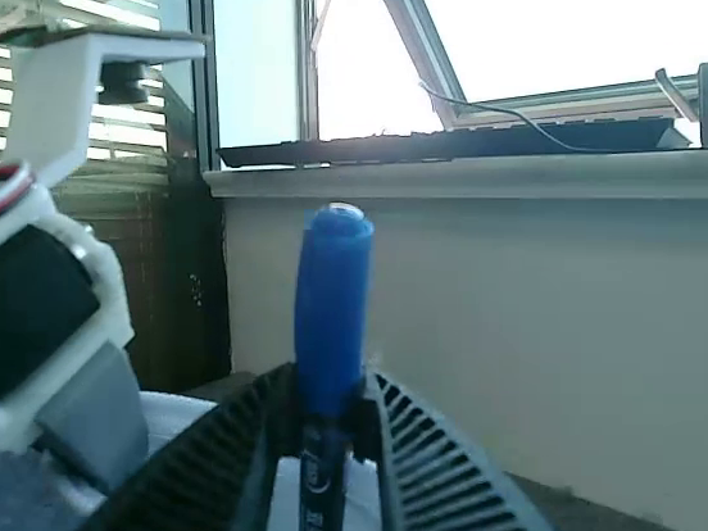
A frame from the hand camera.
Checking the point at column 331, row 157 against the point at column 237, row 361, the farther from the camera turns out to be the point at column 237, row 361.
Checking the point at column 141, row 212 against the point at column 44, row 522, the farther from the camera turns out to be the point at column 141, row 212.
In camera coordinates, the point at column 564, row 352 has a depth of 43.8 centimetres.
The camera depth at the point at column 443, row 289 is 50.1 centimetres.
